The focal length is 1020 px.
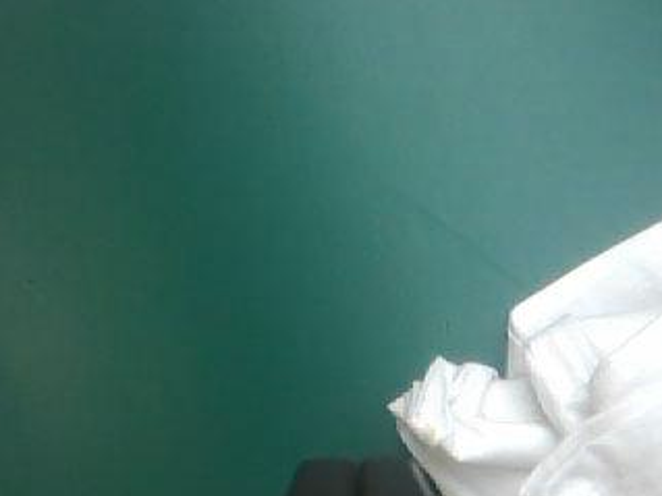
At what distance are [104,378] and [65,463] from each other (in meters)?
0.040

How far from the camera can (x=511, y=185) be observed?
456mm

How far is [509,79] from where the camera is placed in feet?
1.571

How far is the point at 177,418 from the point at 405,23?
0.219 m

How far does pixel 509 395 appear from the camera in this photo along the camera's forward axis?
399 millimetres

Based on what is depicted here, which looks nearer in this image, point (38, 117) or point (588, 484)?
point (588, 484)

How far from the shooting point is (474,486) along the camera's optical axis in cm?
37.8

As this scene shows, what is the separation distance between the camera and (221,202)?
0.485m

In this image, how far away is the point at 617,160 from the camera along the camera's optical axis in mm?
450

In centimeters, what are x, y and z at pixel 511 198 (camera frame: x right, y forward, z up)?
(8.0, 45.3, 2.2)

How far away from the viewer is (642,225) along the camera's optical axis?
1.426 ft

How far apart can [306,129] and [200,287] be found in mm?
92

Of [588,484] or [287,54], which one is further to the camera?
[287,54]

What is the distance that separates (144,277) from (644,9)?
0.866 ft

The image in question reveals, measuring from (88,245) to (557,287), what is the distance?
8.67 inches

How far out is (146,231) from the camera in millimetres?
487

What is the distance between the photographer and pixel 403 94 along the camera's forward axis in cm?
48.8

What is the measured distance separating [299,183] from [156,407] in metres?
0.122

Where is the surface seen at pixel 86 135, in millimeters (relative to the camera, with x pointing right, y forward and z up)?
(-122, 517, 56)

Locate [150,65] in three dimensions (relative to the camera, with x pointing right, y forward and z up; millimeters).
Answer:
(-92, 527, 93)
